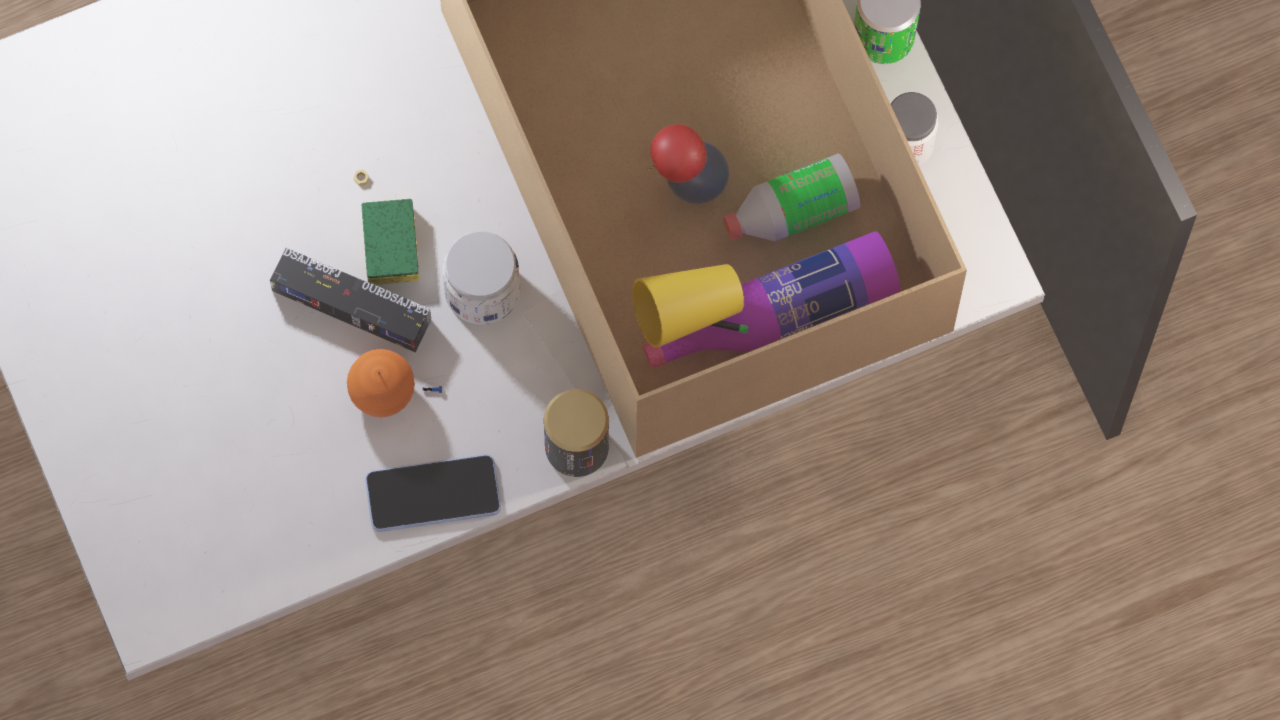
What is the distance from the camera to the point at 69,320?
18.079 ft

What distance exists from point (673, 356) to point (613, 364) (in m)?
0.138

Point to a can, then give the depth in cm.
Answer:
(576, 432), 535.7 cm

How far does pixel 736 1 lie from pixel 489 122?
329mm

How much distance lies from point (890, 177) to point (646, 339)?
356 mm

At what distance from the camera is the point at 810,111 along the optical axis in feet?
18.344

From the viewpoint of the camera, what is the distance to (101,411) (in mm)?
5477

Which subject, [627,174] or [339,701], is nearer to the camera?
[627,174]

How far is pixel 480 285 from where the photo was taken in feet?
17.804

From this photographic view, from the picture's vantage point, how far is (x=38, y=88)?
559.9cm

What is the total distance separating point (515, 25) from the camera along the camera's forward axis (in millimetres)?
5623

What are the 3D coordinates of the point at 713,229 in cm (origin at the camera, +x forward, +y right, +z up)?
(554.5, 8.6, 15.3)

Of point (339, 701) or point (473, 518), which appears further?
point (339, 701)

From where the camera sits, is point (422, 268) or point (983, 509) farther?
point (983, 509)

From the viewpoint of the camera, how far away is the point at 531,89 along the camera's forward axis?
5598 mm

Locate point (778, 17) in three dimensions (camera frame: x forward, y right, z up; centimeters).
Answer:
(562.8, 16.4, 40.6)

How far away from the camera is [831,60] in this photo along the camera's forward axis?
5573 mm

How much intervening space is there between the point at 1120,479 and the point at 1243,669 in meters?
0.299

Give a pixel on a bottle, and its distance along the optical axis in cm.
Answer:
(796, 299), 544.1 cm
